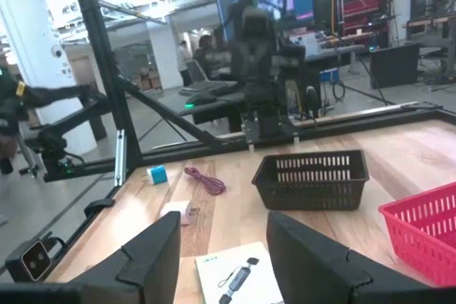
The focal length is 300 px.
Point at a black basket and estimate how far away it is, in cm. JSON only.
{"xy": [314, 172], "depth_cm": 51.0}
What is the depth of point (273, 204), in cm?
46.8
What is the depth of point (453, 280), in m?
0.259
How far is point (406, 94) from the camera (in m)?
3.539
